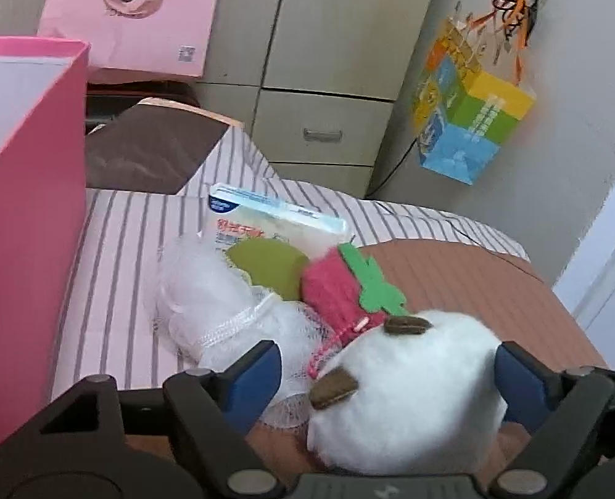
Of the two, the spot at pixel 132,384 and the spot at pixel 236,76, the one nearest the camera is the spot at pixel 132,384.
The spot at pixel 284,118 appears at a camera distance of one hundred six centimetres.
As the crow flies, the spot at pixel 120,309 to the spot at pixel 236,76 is eighty-three centimetres.
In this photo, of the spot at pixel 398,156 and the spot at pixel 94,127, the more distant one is the spot at pixel 398,156.
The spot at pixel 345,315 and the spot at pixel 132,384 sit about eleven centimetres from each other.
